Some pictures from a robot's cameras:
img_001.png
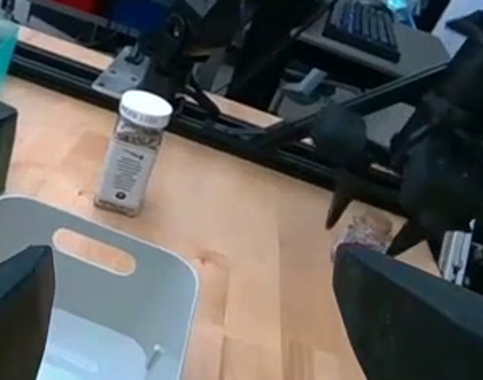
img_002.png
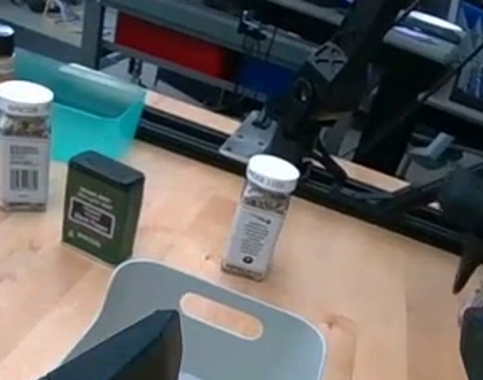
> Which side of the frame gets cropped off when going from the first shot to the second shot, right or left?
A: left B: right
B
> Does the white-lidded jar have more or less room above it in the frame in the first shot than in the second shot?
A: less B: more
A
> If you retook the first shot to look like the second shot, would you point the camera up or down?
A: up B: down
A
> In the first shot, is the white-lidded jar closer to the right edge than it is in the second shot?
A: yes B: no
B
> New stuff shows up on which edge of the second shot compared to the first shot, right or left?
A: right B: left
B
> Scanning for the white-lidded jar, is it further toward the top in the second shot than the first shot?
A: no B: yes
A
